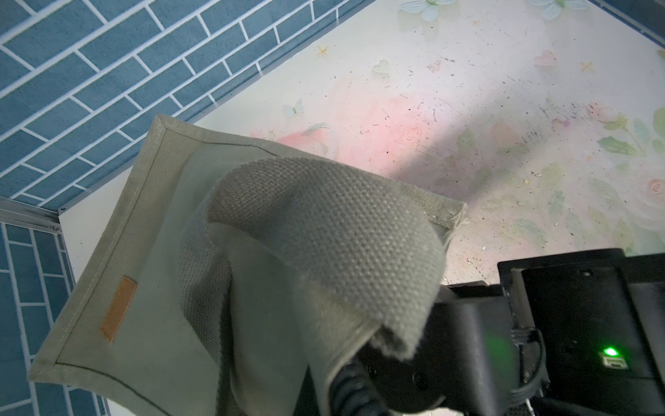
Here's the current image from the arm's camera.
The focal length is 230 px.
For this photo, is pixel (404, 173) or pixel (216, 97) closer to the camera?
pixel (404, 173)
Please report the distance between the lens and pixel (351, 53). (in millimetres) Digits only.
492
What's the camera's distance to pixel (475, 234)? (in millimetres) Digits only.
372
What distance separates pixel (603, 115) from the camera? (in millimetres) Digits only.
397
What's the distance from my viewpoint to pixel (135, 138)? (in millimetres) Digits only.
481
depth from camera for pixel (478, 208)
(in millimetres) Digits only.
381
